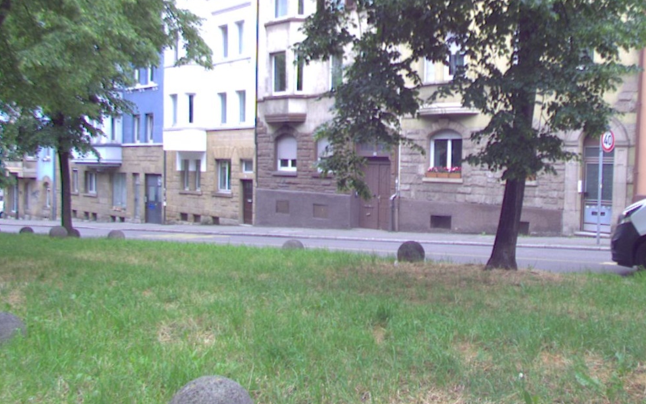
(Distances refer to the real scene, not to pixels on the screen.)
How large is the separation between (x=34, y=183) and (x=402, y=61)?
49.3m

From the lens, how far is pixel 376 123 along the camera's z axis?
8.50 m

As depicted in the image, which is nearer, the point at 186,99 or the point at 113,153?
the point at 186,99

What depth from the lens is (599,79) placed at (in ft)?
23.0

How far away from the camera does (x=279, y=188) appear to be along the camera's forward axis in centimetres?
2950

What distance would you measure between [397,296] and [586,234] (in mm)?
12771

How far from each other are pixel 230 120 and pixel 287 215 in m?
6.19

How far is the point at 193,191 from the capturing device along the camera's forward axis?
35.1 m

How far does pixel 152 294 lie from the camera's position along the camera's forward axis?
26.9 ft

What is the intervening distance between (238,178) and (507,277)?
964 inches

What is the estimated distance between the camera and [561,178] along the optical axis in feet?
24.7

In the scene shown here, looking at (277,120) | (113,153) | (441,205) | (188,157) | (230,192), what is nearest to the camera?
(441,205)

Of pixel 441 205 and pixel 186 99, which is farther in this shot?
pixel 186 99

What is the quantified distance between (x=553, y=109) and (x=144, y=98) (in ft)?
113

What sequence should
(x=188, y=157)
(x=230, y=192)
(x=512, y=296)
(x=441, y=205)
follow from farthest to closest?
(x=188, y=157) → (x=230, y=192) → (x=441, y=205) → (x=512, y=296)

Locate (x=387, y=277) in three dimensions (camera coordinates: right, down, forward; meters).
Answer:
(0.86, 0.97, 8.64)

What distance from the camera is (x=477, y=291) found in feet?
23.3

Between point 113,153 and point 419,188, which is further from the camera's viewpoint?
point 113,153

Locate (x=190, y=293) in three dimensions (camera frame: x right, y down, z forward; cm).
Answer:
(-159, 107, 822)

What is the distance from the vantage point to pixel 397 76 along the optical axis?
26.4 feet

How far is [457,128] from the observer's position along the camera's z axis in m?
21.7

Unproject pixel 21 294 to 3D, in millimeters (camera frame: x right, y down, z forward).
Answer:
(-4106, 1238, 9584)

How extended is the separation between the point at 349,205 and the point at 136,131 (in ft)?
62.9
